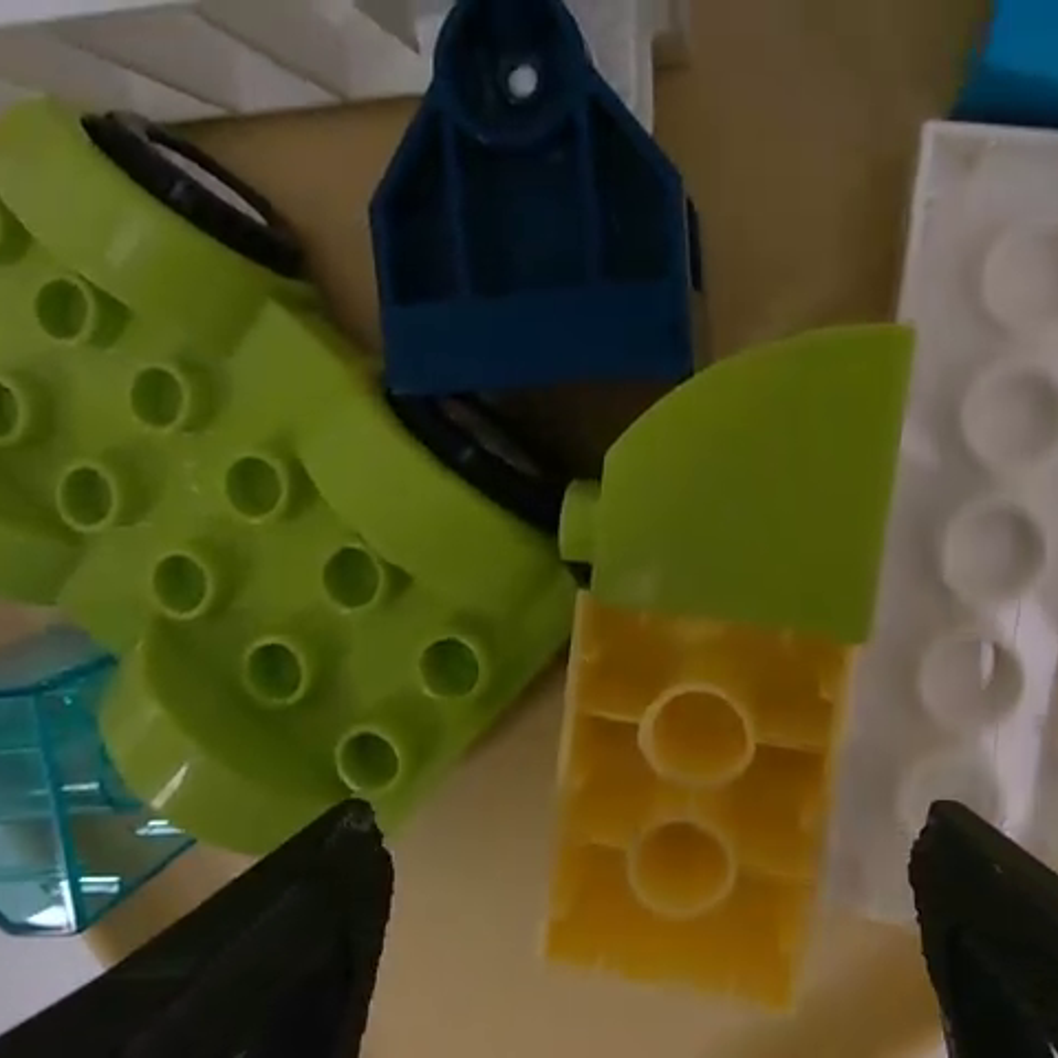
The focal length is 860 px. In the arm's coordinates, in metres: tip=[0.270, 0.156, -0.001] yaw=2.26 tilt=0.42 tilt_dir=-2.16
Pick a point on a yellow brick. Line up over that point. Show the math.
Yellow brick: pixel (679, 937)
Spot straight below the gripper: (674, 760)
Gap right in the image ~ 0.003 m
Gap up in the image ~ -0.012 m
Image right, in the arm's axes = (cos(yaw), sin(yaw)) = (cos(2.26), sin(2.26)) = (-0.636, 0.772)
Image up, in the arm's axes = (-sin(yaw), cos(yaw)) = (-0.772, -0.636)
Move = gap right * image right + gap up * image up = 0.003 * (-0.636, 0.772) + (-0.012) * (-0.772, -0.636) = (0.007, 0.010) m
Target = tip + move = (0.270, 0.156) + (0.007, 0.010) = (0.277, 0.166) m
Distance to move = sqrt(0.007**2 + 0.010**2) = 0.012 m
Already lined up (within 0.02 m)? 0.012 < 0.02, so yes
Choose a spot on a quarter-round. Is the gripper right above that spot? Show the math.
Quarter-round: pixel (768, 472)
Spot straight below the gripper: (674, 760)
Gap right in the image ~ 0.013 m
Gap up in the image ~ 0.041 m
Image right, in the arm's axes = (cos(yaw), sin(yaw)) = (cos(2.26), sin(2.26)) = (-0.636, 0.772)
Image up, in the arm's axes = (-sin(yaw), cos(yaw)) = (-0.772, -0.636)
Move = gap right * image right + gap up * image up = 0.013 * (-0.636, 0.772) + 0.041 * (-0.772, -0.636) = (-0.040, -0.016) m
Target = tip + move = (0.270, 0.156) + (-0.040, -0.016) = (0.230, 0.140) m
Distance to move = sqrt((-0.040)**2 + (-0.016)**2) = 0.043 m
Lined up (within 0.02 m)? 0.043 >= 0.02, so no
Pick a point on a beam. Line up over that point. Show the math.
Beam: pixel (999, 554)
Spot straight below the gripper: (674, 760)
Gap right in the image ~ 0.042 m
Gap up in the image ~ 0.032 m
Image right, in the arm's axes = (cos(yaw), sin(yaw)) = (cos(2.26), sin(2.26)) = (-0.636, 0.772)
Image up, in the arm's axes = (-sin(yaw), cos(yaw)) = (-0.772, -0.636)
Move = gap right * image right + gap up * image up = 0.042 * (-0.636, 0.772) + 0.032 * (-0.772, -0.636) = (-0.051, 0.012) m
Target = tip + move = (0.270, 0.156) + (-0.051, 0.012) = (0.219, 0.168) m
Distance to move = sqrt((-0.051)**2 + 0.012**2) = 0.052 m
Already lined up (within 0.02 m)? 0.052 >= 0.02, so no
